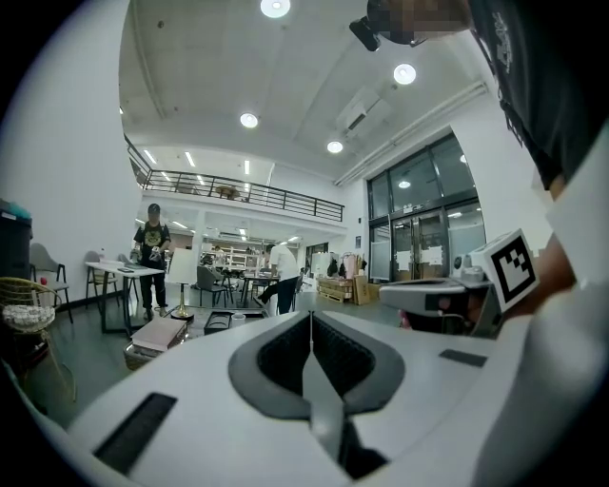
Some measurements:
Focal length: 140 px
- Is the spot at (350,145) more remote from the camera than the spot at (263,176)? True or false?
- false
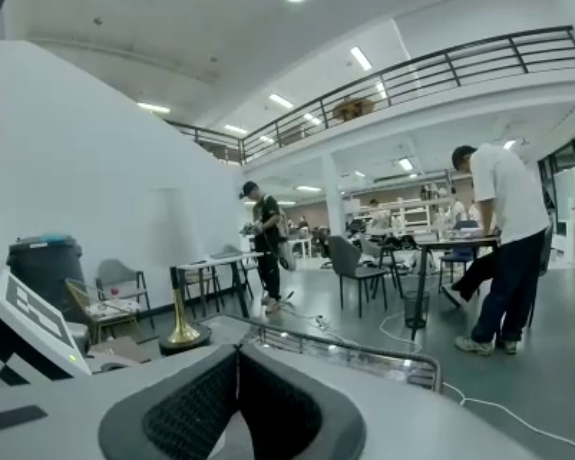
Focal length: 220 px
- Is the spot at (215,205) more remote from the camera than the spot at (420,358)? True or false?
- true
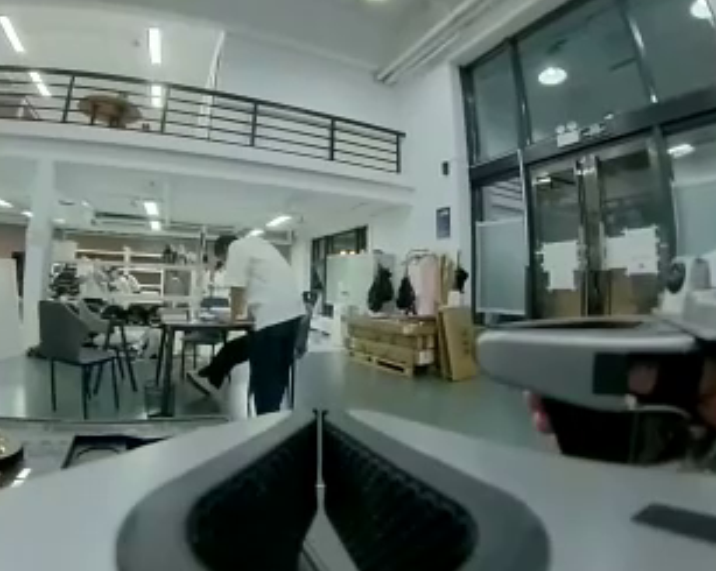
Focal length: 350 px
- Is the spot at (344,378) more remote from the camera than the spot at (178,57)? True or false?
- false
